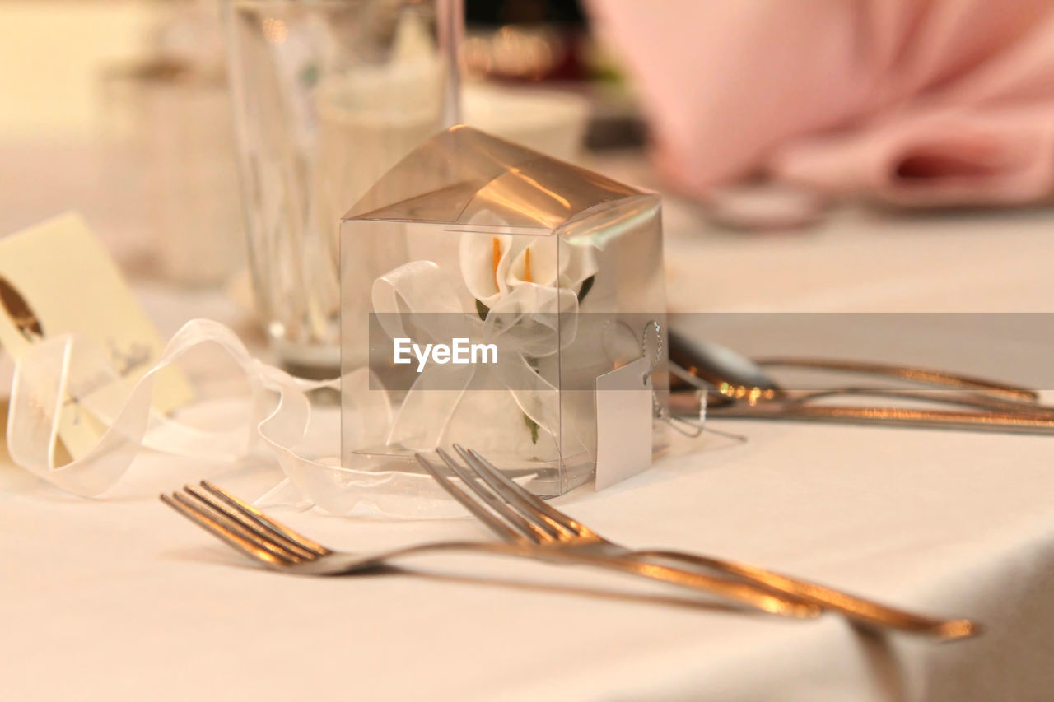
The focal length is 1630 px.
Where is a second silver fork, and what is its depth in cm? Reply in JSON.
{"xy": [578, 536], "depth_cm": 40.9}
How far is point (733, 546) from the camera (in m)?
0.417
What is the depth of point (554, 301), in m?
0.451
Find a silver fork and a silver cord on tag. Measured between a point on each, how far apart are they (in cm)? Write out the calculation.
Silver fork: pixel (329, 560), depth ≈ 41.5 cm
Silver cord on tag: pixel (655, 405), depth ≈ 48.8 cm
Offset in the image plane ≈ 9.6 cm
Depth offset = 48.8 - 41.5 = 7.3 cm
Distance = sqrt(offset in the image plane^2 + depth offset^2) = sqrt(9.6^2 + 7.3^2) = 12.1 cm
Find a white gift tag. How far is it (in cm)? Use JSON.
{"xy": [623, 423], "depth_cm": 46.4}
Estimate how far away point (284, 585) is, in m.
0.406
